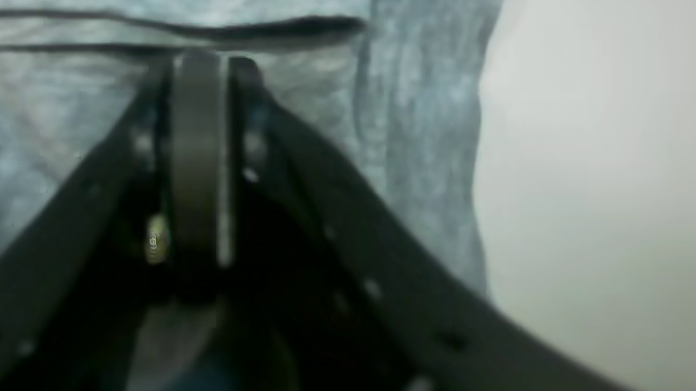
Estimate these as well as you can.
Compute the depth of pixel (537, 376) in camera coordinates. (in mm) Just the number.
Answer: 58
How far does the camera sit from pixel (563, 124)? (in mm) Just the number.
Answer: 121
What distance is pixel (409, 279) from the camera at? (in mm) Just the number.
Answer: 69
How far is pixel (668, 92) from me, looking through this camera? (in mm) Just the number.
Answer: 123
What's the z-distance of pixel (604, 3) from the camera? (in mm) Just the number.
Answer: 121
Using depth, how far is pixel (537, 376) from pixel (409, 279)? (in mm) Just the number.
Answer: 16
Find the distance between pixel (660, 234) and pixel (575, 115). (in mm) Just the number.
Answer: 28
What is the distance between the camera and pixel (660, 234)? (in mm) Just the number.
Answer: 124
